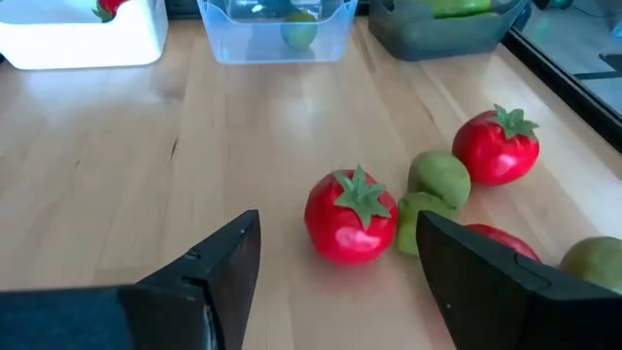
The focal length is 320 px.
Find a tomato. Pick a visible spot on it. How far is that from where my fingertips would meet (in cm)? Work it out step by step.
Where the fingertips would meet: pixel (341, 230), depth ≈ 10.9 cm
Tomato: pixel (496, 147), depth ≈ 27.1 cm
Forward = object depth − fingertip depth = 27.1 − 10.9 = 16.2 cm
Right of the fingertips ≈ 14.8 cm
Down from the fingertips ≈ -4.3 cm
Total distance = √(forward² + right² + down²) = √(16.2² + 14.8² + (-4.3)²) = 22.4 cm
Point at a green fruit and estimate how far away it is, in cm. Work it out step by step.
Location: (439, 178)
Edges: (411, 165), (470, 186)
Span in pixels = √((470 − 411)² + (186 − 165)²) = 63 px
Real span ≈ 5.0 cm
Distance from the camera = focal length × real span ÷ span in pixels = 320 × 5.0 ÷ 63 = 25.4 cm
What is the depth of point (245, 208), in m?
0.278
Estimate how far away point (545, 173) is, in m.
0.326
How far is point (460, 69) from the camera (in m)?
0.446
